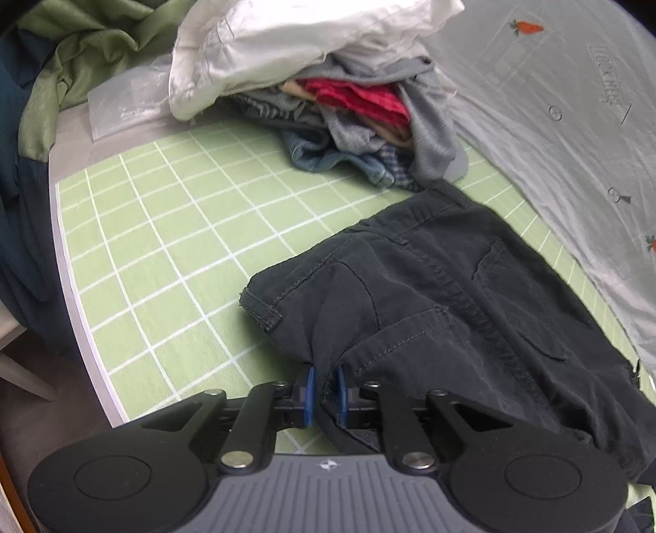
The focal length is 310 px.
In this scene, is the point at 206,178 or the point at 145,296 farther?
the point at 206,178

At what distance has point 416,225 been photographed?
299 mm

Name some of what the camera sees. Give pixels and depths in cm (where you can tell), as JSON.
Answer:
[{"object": "grey printed sheet", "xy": [574, 123]}, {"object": "green checked bed sheet", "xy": [171, 230], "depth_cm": 24.6}]

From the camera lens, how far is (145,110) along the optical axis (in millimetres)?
317

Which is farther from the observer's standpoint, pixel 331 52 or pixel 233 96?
pixel 233 96

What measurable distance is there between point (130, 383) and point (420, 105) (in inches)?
15.39

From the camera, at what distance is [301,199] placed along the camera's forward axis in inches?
12.03

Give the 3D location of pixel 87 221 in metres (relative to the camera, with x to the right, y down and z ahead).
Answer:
(-0.234, -0.077, 0.225)

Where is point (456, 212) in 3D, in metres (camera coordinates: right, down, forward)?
(0.144, -0.098, 0.313)

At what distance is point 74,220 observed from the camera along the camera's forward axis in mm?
222

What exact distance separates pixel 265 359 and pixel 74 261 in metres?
0.197

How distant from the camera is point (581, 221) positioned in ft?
1.443

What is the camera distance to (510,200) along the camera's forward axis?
0.464 m

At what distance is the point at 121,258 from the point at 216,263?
87 mm

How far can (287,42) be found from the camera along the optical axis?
230mm

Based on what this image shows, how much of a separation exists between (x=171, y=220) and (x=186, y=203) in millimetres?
26

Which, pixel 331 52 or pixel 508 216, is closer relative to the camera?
pixel 331 52

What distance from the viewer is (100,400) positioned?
16.2 centimetres
